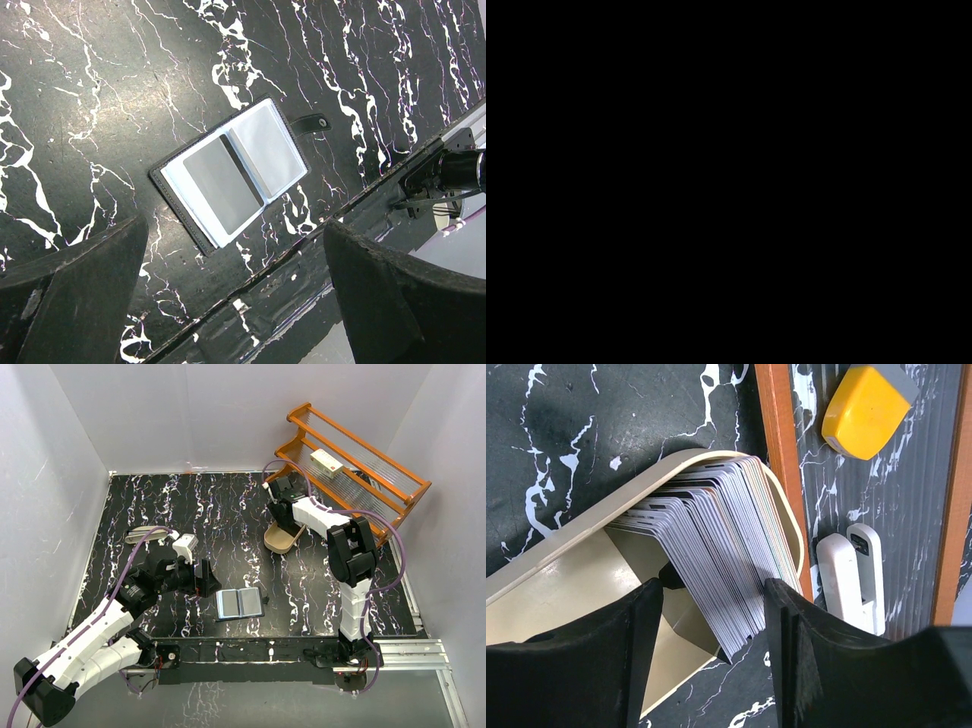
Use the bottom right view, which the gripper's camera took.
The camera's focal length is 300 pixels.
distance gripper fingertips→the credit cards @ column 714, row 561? 0.021 metres
